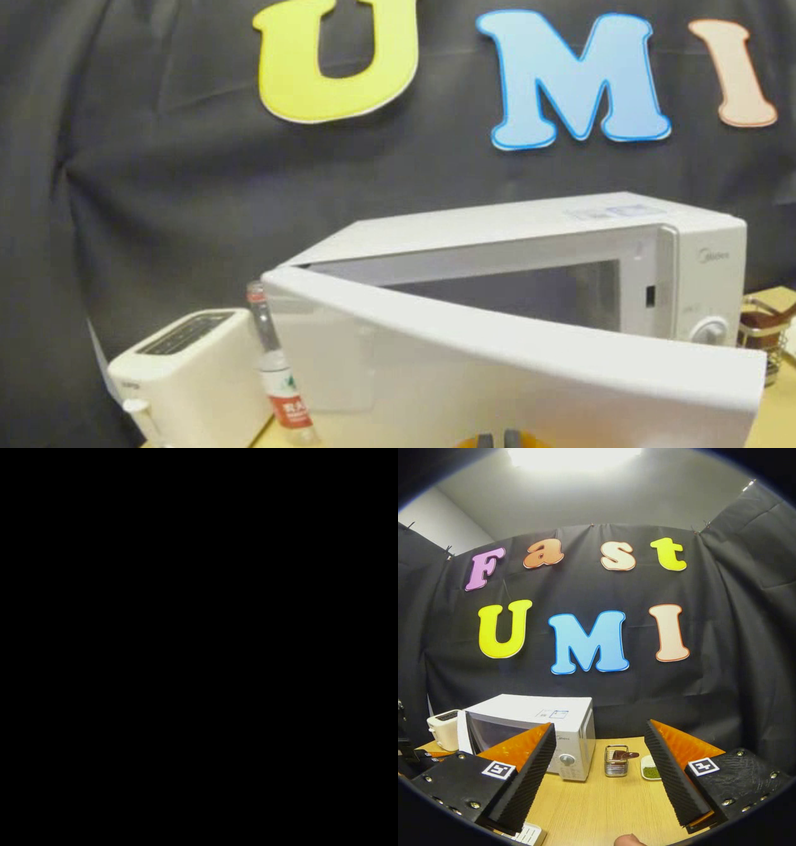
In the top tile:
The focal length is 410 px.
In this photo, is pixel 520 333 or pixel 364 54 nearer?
pixel 520 333

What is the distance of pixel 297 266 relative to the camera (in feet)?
1.117

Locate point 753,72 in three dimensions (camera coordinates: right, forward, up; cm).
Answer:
(76.8, 59.3, 43.1)

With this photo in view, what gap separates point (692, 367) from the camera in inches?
3.69

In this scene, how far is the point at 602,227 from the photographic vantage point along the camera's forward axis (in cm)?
30.5

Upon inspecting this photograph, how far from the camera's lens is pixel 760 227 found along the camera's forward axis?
600 millimetres

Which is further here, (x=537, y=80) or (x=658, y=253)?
(x=537, y=80)

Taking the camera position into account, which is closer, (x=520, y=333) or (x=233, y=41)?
(x=520, y=333)

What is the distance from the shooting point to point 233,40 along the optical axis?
70.6cm

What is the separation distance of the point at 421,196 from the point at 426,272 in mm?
399

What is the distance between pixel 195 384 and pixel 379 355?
32.9 centimetres

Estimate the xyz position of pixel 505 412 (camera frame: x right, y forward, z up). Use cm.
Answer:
(4.0, 14.3, -8.6)

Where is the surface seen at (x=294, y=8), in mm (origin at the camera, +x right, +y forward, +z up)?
(-236, 697, 485)

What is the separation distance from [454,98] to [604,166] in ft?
1.008

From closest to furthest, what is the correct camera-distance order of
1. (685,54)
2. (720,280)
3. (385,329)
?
(385,329) < (720,280) < (685,54)

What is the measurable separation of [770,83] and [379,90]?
88.7cm

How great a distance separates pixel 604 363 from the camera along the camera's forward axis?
113mm

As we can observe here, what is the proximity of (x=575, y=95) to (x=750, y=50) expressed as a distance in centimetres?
51.9

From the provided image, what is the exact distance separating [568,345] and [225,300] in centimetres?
73.6

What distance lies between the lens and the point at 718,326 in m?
0.280

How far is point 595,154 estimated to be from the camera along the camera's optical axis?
2.178 feet

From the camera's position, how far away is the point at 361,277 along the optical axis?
32.8 centimetres

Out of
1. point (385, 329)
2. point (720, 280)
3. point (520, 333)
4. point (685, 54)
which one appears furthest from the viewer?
point (685, 54)
